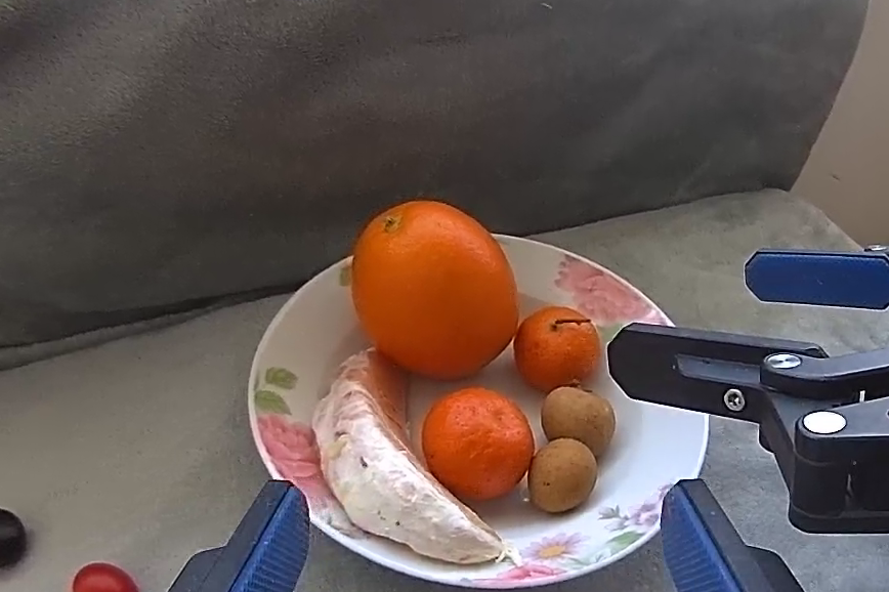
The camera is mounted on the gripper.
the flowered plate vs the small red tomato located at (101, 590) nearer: the small red tomato
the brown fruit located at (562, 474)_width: 2.4 cm
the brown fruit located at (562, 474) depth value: 21.7 cm
